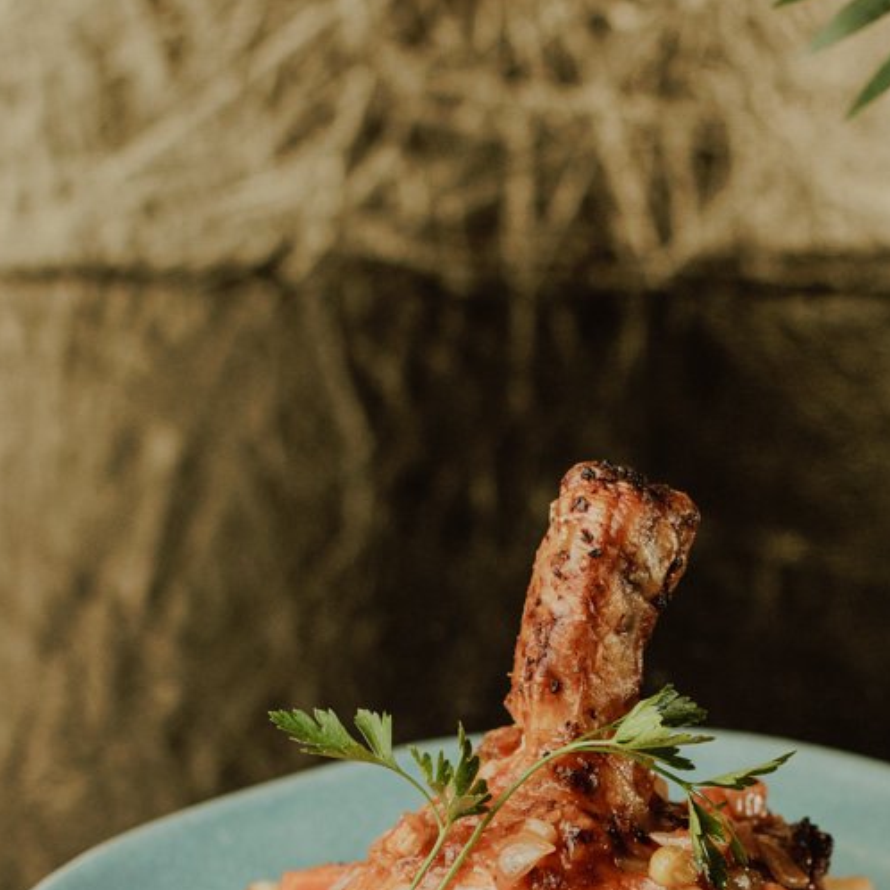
Camera-to-browned meat range? Answer: 71.7 cm
